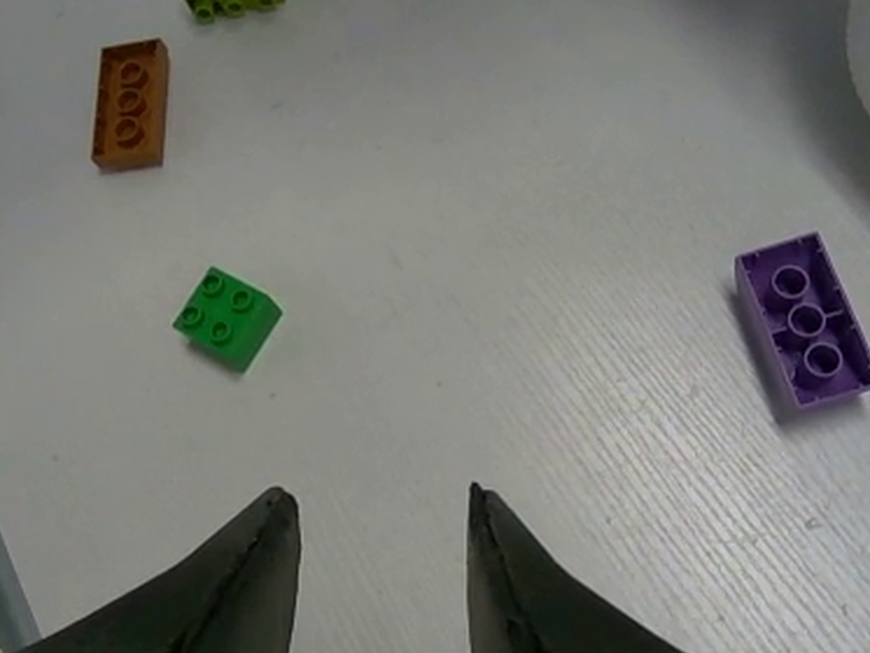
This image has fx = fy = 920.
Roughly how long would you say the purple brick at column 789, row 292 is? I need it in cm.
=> 6.3 cm.
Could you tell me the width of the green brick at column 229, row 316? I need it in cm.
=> 3.7 cm.
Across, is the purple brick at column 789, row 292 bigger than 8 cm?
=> No.
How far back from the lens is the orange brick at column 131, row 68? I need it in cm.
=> 44.7 cm.
